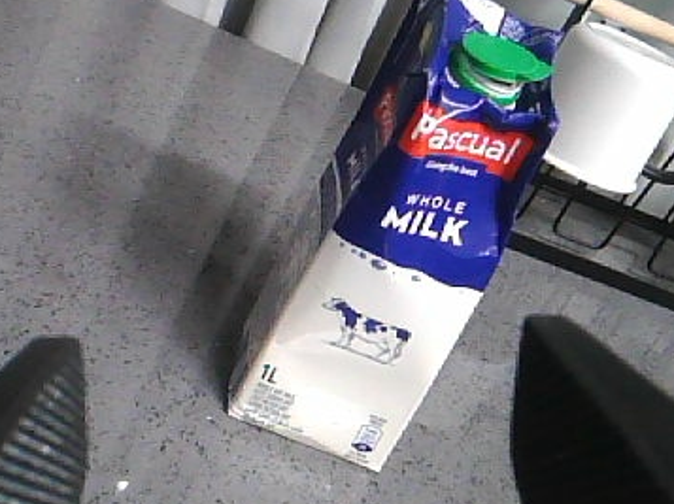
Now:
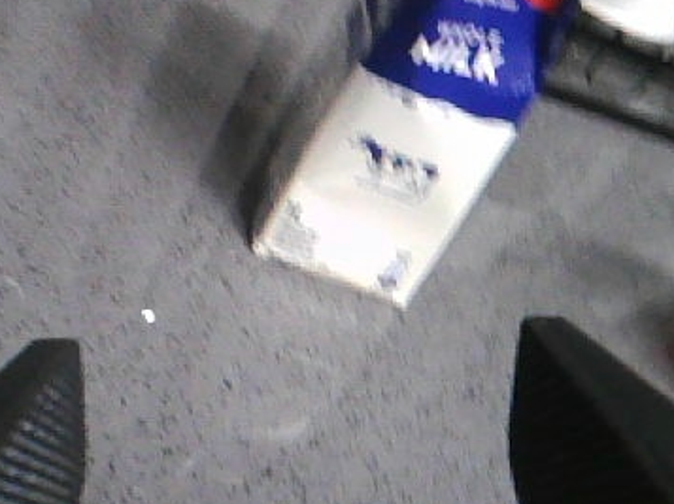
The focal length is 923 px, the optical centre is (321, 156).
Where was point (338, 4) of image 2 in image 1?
[312, 155]
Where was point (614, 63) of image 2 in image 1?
[578, 213]
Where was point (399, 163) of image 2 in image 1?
[371, 327]
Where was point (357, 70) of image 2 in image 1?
[329, 234]
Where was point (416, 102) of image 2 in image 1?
[386, 265]
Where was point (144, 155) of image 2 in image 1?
[121, 312]
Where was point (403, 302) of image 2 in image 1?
[377, 469]
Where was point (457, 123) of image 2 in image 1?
[427, 286]
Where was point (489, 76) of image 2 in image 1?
[454, 237]
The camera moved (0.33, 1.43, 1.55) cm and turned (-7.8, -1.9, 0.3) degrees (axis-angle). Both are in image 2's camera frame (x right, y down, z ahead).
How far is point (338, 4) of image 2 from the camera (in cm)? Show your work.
Match in image 1: (312, 155)
Lens distortion: small
Corrected for the turn = (312, 155) rotated by (7.8, 1.9, -0.3) degrees = (342, 28)
Disparity in y = 28 - 4 = 24 px
Pixels from centre = 28 - 156 = -128 px
Depth = (focal length × move down - pixels from centre × move ahead) / disparity = (923 × 1.43 - (-128) × 1.55) / 24 = (1319.89 - (-198.4)) / 24 = 1518.29 / 24 = 63.3 cm
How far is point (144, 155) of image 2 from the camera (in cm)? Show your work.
Match in image 1: (121, 312)
Lens distortion: small
Corrected for the turn = (121, 312) rotated by (7.8, 1.9, -0.3) degrees = (156, 185)
Disparity in y = 185 - 155 = 30 px
Pixels from centre = 185 - 156 = 29 px
Depth = (focal length × move down - pixels from centre × move ahead) / disparity = (923 × 1.43 - 29 × 1.55) / 30 = (1319.89 - 44.95) / 30 = 1274.94 / 30 = 42.5 cm
